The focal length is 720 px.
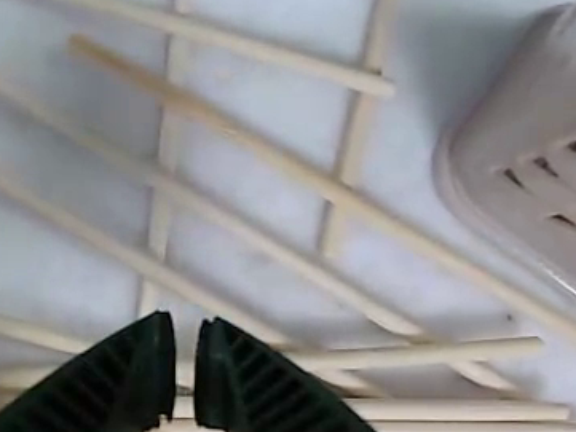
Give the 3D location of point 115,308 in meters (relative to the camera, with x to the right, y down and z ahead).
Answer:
(-0.047, 0.025, 0.192)

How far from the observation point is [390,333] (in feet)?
0.665

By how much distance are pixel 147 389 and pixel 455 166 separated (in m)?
0.118

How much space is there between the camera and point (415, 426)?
0.196 m

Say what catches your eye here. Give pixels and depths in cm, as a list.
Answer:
- chopsticks (222, 209): 20.0 cm

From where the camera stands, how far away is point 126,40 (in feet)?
0.665

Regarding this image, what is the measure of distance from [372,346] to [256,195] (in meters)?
0.053

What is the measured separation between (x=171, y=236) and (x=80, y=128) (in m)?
0.039

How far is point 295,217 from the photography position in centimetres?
20.3

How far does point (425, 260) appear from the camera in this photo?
0.681 feet

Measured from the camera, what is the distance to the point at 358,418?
0.347ft

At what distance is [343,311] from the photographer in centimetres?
20.2

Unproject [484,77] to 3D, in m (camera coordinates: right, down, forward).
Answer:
(0.056, -0.040, 0.217)

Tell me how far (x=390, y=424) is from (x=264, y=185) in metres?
0.074

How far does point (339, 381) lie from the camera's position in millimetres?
197
